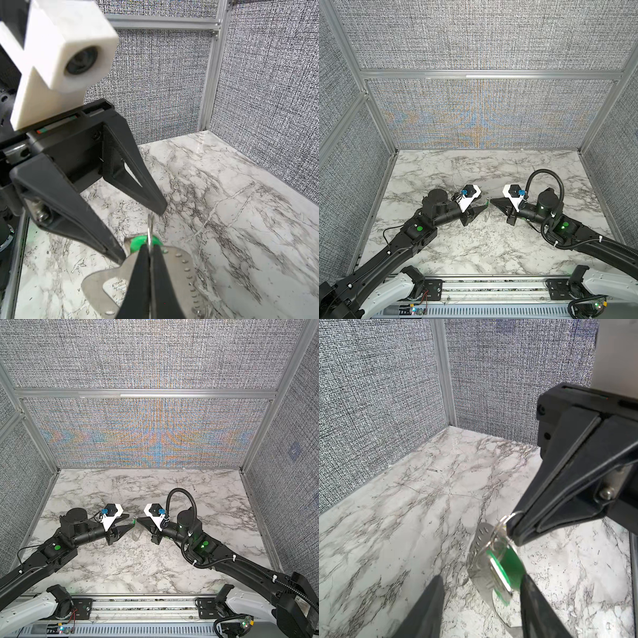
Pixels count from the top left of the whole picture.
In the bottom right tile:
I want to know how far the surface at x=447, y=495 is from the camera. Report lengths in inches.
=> Looks like 20.1 in.
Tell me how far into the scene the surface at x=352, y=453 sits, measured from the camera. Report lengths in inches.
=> The surface at x=352, y=453 sits about 21.9 in away.
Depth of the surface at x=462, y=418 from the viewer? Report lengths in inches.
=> Roughly 34.5 in.
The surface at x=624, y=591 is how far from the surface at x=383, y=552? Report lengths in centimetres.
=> Looks like 47.8 cm.
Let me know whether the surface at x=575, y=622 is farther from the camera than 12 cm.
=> yes
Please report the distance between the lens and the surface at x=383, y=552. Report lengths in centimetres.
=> Estimated at 39.0 cm.
